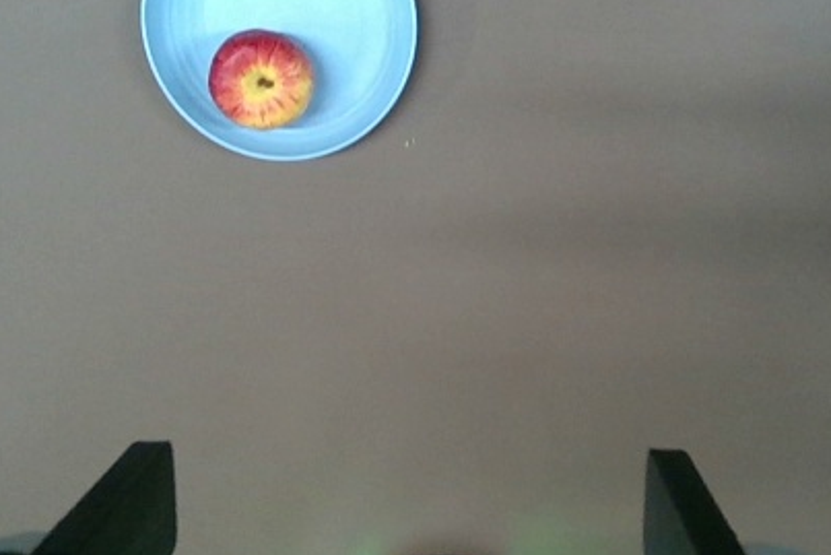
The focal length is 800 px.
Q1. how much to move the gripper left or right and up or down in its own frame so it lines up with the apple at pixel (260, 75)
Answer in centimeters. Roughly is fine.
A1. left: 13 centimeters / up: 11 centimeters

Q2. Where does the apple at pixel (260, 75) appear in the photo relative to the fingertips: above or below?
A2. above

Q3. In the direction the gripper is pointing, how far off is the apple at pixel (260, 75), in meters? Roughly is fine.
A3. 0.40 meters

